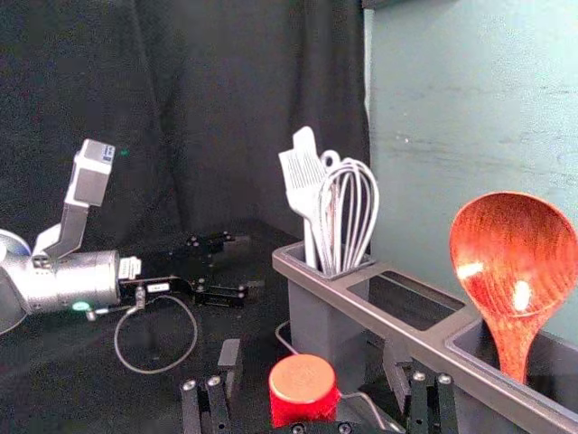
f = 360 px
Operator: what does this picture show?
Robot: a robot arm in front of a black curtain, with a grey holder of kitchen utensils and a red-topped object near the gripper fingers.
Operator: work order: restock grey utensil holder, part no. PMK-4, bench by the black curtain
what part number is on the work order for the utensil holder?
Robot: the part number is PMK-4.
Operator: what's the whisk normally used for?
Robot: beating or mixing ingredients
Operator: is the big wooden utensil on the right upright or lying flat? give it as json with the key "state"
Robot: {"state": "upright"}
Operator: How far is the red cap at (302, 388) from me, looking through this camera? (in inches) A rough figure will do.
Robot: 6 inches
